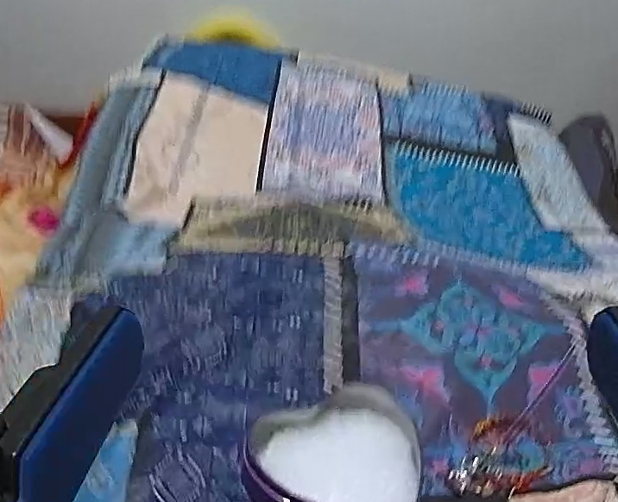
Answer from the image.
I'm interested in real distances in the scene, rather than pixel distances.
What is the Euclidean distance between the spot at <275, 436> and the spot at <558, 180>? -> 68.5 cm.
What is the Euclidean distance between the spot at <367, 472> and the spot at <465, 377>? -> 12.4 cm.
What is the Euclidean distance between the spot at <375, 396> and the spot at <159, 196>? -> 38.1 cm.
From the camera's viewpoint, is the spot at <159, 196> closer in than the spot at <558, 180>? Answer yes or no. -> Yes.
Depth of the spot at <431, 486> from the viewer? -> 30.2 cm.
